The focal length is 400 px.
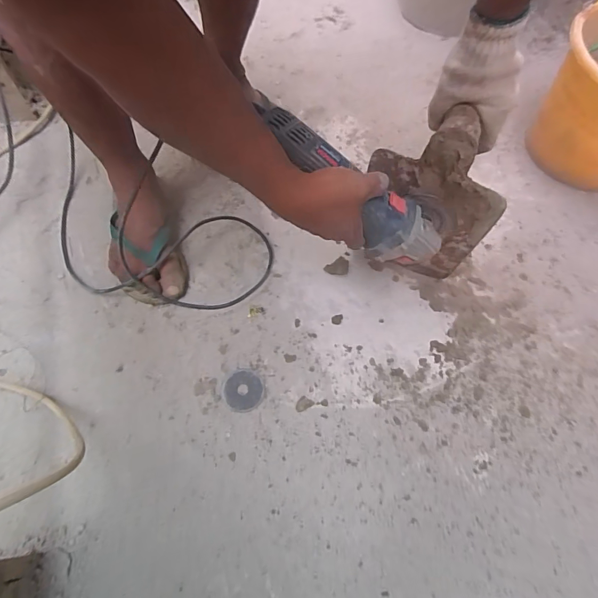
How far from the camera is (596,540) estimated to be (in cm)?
48.8

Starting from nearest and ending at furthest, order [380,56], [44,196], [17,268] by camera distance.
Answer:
[17,268], [44,196], [380,56]

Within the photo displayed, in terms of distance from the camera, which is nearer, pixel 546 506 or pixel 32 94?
pixel 546 506

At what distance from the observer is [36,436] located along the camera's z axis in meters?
0.537

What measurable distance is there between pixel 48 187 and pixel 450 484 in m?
0.819

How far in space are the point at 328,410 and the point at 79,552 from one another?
0.350m

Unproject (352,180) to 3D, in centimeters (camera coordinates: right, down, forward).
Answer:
(5.5, -12.2, 40.9)

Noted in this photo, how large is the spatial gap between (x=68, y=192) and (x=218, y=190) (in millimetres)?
269

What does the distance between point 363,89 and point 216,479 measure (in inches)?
32.30

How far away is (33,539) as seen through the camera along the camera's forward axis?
19.07 inches

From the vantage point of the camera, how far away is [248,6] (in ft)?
2.017

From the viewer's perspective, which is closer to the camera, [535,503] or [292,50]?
[535,503]

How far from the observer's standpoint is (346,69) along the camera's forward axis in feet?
2.957

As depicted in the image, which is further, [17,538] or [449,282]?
[449,282]

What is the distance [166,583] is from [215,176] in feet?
2.056

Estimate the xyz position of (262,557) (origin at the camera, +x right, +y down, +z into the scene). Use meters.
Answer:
(-0.044, 0.315, 0.484)

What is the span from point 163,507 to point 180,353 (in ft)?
0.674

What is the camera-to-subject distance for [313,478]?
522mm

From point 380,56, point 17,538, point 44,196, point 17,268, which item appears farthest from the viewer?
point 380,56

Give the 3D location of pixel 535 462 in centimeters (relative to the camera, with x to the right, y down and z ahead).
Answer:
(31.7, 21.9, 53.1)

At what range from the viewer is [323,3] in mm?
1027

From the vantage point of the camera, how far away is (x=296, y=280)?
2.142ft

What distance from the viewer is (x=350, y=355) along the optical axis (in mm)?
600
